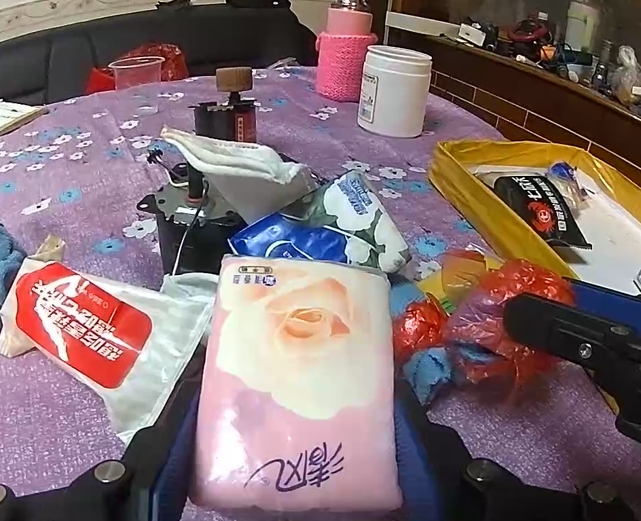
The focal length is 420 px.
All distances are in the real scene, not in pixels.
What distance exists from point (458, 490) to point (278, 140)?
418mm

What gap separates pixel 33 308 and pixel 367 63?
0.445 m

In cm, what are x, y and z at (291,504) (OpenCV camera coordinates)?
(-0.6, 5.7, 8.5)

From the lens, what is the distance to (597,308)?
155 millimetres

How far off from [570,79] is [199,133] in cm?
101.5

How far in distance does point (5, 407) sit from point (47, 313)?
0.056 m

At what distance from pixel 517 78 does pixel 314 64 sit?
84.7cm

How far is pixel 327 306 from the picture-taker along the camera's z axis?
12.0 centimetres

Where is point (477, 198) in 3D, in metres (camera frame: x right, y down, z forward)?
(0.128, -0.051, 0.321)

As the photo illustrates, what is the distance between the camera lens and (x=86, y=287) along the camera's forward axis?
0.561ft

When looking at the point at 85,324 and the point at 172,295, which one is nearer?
the point at 85,324

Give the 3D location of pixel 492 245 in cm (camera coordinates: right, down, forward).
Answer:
(13.6, -1.3, 31.0)

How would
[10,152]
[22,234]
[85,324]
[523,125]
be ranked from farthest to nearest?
[523,125] > [10,152] > [22,234] > [85,324]

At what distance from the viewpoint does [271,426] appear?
96 mm

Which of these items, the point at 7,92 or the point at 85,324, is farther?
the point at 7,92

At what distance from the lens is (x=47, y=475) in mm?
132

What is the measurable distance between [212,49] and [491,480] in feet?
5.281

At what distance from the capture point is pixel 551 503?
66 millimetres

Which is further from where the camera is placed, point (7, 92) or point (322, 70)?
point (7, 92)

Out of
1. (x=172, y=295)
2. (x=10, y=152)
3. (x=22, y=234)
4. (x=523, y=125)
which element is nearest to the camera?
(x=172, y=295)

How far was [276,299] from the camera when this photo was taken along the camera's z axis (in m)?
0.119

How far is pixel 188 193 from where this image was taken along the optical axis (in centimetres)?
22.2

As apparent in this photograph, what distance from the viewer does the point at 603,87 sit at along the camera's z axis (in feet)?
2.796
